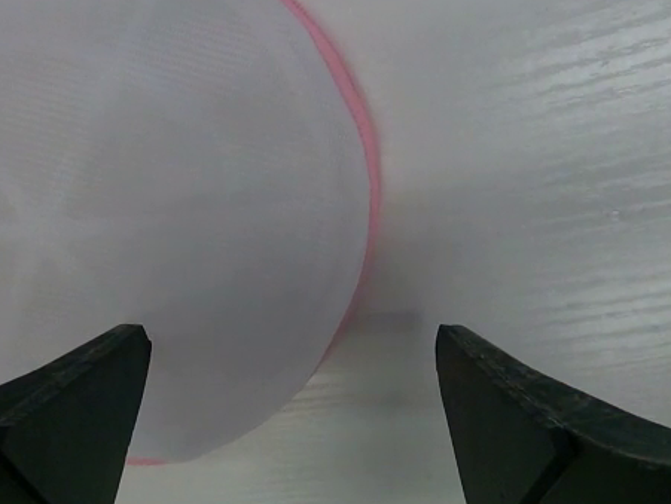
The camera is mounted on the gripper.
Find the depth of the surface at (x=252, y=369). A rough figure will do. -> 17 cm.
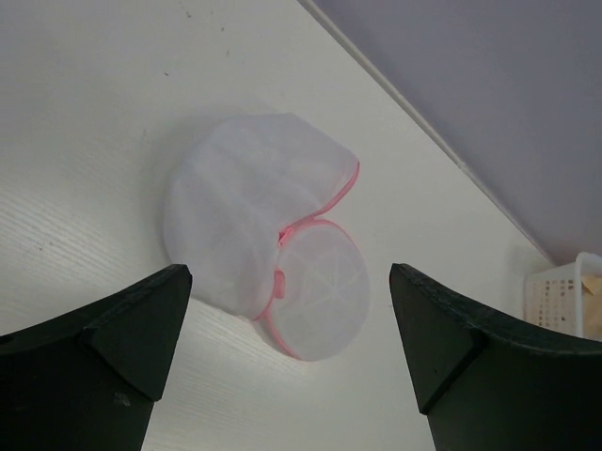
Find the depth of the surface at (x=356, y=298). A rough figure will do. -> 46 cm.
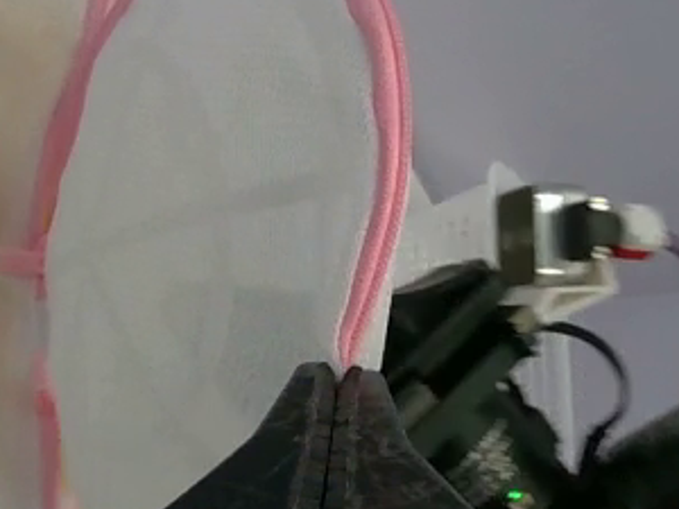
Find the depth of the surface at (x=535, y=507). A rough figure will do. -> 31 cm.
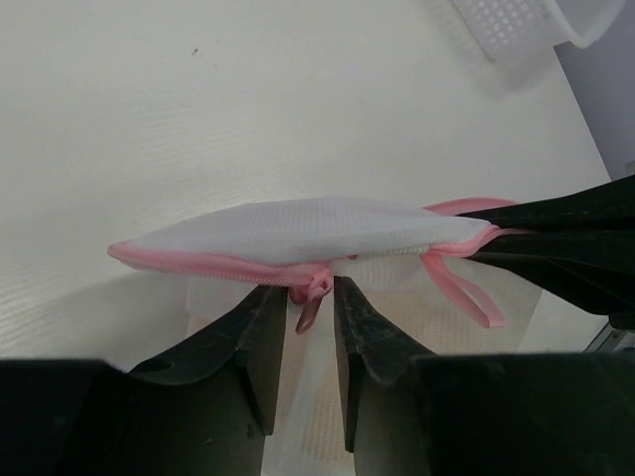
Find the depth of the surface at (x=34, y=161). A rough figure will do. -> 25 cm.
